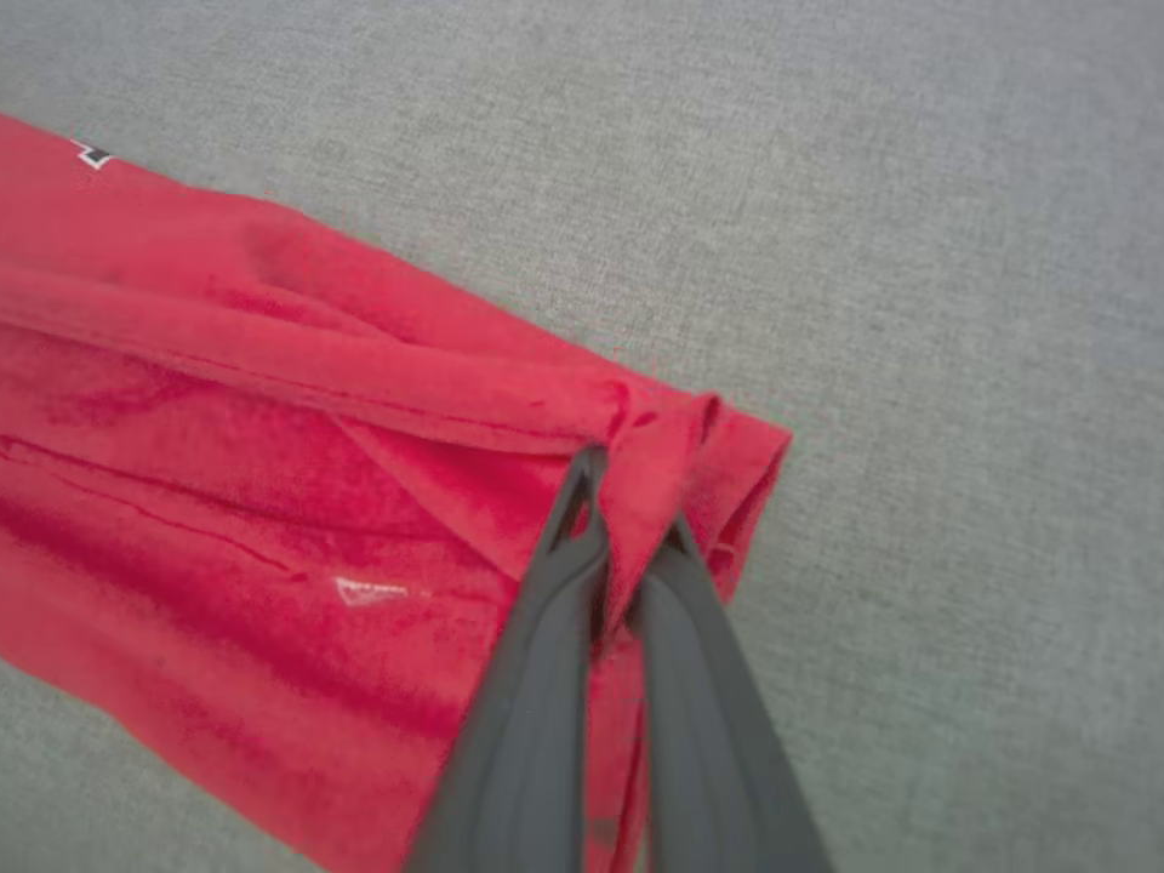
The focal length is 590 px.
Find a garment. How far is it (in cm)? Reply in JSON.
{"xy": [206, 438], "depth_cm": 16.0}
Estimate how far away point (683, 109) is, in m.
0.188
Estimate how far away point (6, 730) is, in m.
0.160
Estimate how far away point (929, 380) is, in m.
0.155
